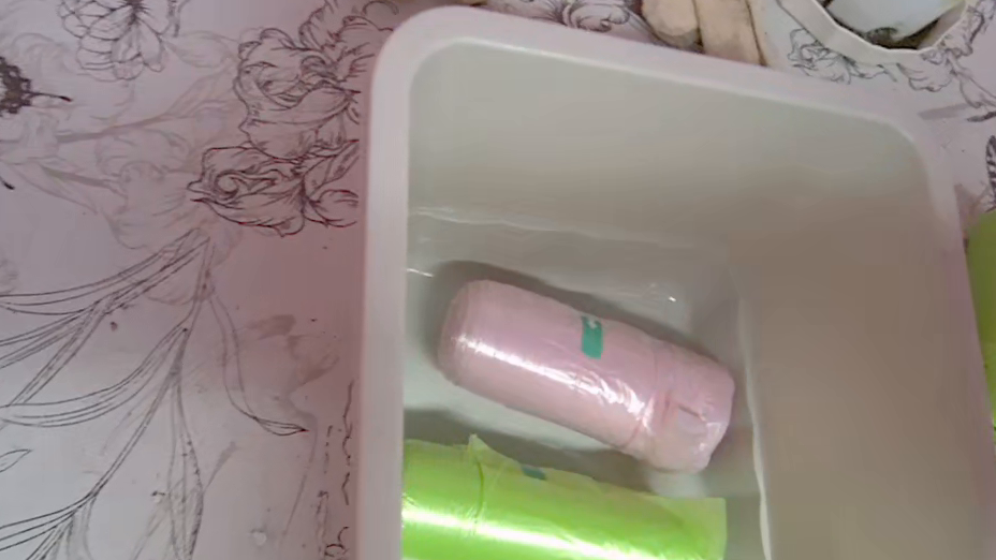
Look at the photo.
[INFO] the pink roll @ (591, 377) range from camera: 31.6 centimeters
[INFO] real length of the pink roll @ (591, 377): 13.7 centimeters
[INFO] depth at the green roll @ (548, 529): 29.4 centimeters
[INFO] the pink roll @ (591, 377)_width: 4.9 centimeters
